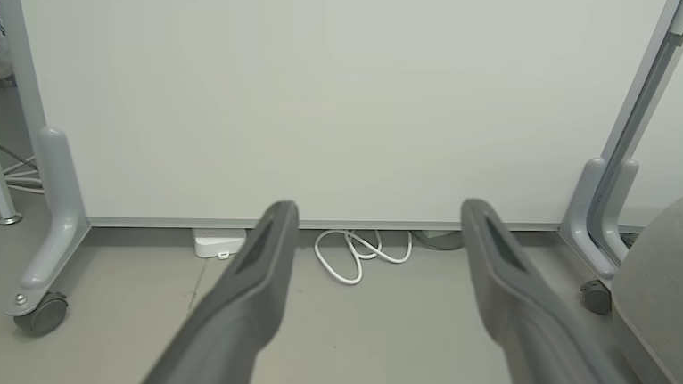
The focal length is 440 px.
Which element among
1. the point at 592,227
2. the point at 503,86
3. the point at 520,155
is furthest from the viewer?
the point at 592,227

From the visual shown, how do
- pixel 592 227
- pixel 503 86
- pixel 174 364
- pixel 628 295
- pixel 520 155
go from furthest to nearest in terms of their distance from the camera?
pixel 592 227 → pixel 520 155 → pixel 503 86 → pixel 628 295 → pixel 174 364

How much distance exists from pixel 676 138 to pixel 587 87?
25.5 centimetres

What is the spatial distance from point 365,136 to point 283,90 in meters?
0.155

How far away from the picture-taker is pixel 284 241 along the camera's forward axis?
0.095 metres

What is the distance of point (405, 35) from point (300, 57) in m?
0.163

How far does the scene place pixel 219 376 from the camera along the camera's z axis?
0.069 m

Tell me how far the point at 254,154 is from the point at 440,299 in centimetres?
42.1

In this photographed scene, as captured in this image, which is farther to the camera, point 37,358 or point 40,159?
point 40,159

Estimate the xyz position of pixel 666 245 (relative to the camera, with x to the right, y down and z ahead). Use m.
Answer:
(0.446, 0.074, 0.550)

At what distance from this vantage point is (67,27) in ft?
2.063

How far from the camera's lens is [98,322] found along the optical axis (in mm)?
708

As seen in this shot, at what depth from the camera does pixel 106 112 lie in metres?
0.699

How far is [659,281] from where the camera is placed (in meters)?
0.552

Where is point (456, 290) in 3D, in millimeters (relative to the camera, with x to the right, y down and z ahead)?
(219, 187, 812)

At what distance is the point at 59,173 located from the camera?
735mm

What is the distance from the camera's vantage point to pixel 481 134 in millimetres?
760

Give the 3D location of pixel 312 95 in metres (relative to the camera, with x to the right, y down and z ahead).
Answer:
(-0.044, -0.154, 0.703)

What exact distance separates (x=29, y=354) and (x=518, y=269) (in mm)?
772

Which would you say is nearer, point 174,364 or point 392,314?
point 174,364

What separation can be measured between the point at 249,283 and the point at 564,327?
0.054 metres

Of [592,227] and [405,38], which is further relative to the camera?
[592,227]

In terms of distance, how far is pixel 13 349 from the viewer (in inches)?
25.92
